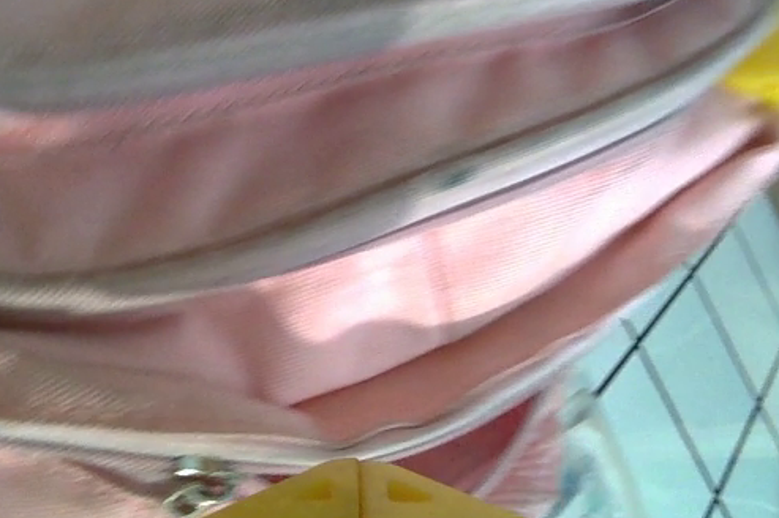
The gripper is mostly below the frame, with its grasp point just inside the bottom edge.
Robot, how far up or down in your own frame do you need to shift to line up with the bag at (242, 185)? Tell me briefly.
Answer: It's 4 cm up.
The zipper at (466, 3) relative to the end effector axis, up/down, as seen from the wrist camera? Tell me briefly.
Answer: About 6 cm up.
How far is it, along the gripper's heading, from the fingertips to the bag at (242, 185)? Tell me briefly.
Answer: Looks like 4 cm.
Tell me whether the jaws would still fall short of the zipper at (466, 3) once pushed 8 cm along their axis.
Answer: No.
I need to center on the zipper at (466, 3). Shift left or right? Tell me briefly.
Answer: right
